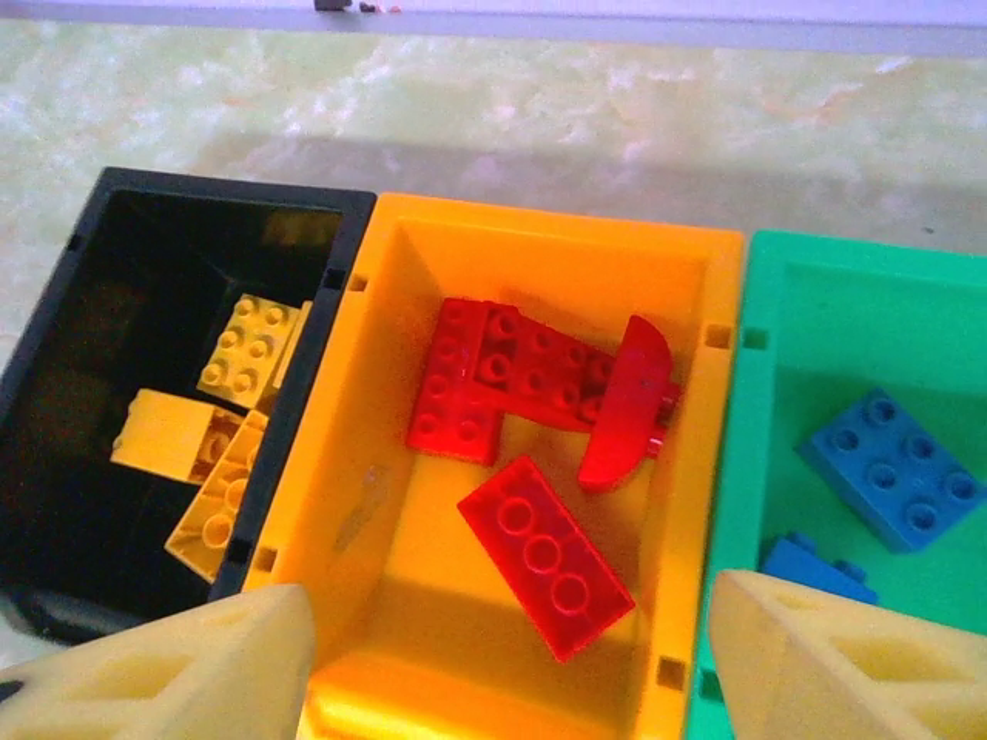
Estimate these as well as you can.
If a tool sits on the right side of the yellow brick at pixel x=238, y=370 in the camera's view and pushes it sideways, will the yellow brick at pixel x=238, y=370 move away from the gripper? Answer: Yes.
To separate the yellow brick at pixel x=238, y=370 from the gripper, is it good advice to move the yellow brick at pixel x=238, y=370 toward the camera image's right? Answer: No.
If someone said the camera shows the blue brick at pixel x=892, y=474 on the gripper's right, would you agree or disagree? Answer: Agree.
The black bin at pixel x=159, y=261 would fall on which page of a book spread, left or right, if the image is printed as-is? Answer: Left.
